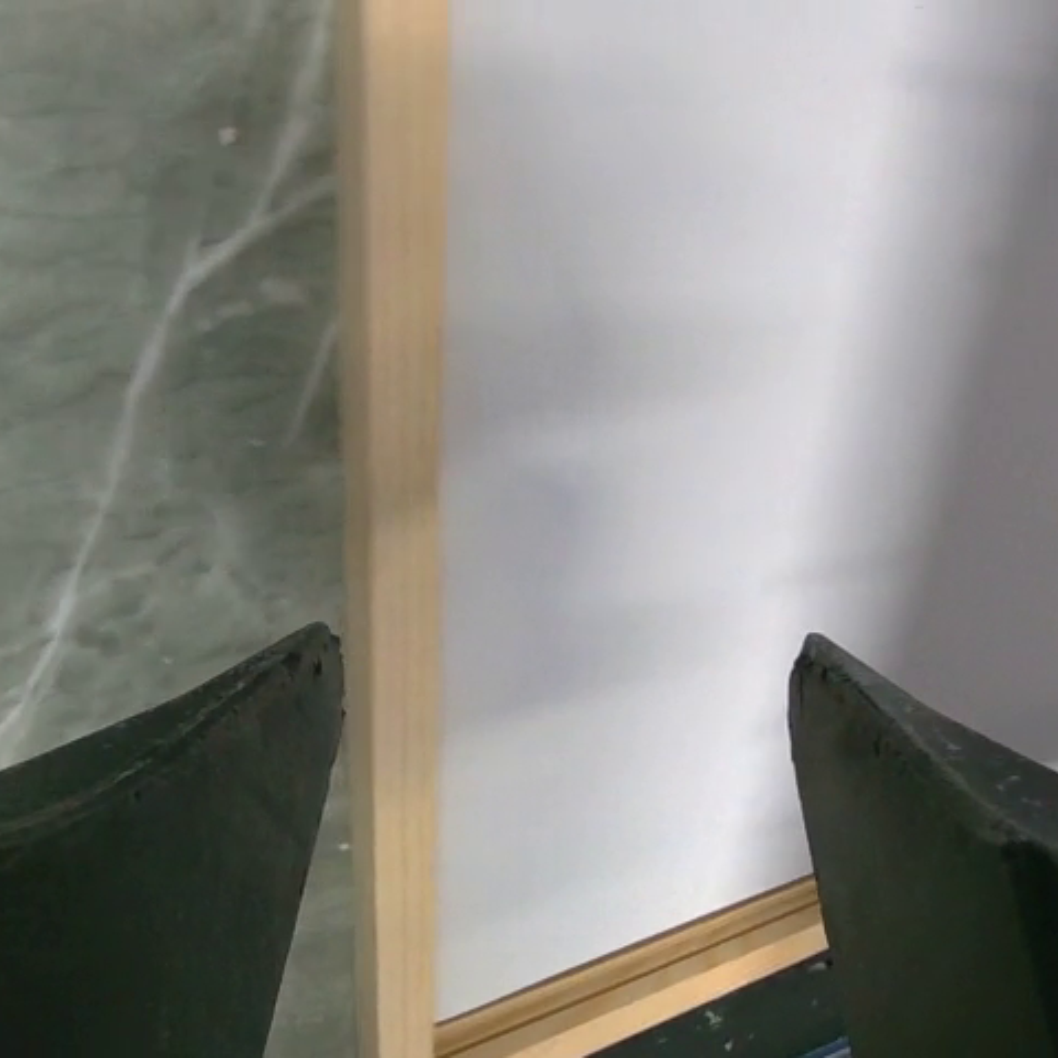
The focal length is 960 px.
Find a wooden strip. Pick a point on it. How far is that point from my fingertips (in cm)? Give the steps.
Where the fingertips would meet: at (564, 647), depth ≈ 14.9 cm
Wooden strip: at (382, 430), depth ≈ 18.4 cm
Ahead = object depth − fingertip depth = 18.4 − 14.9 = 3.5 cm
Right of the fingertips ≈ -3.7 cm
Down from the fingertips ≈ -3.8 cm
Distance = √(ahead² + right² + down²) = √(3.5² + (-3.7)² + (-3.8)²) = 6.4 cm
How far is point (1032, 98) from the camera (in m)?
0.27
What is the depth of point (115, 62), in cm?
15.9
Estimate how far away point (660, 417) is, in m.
0.24
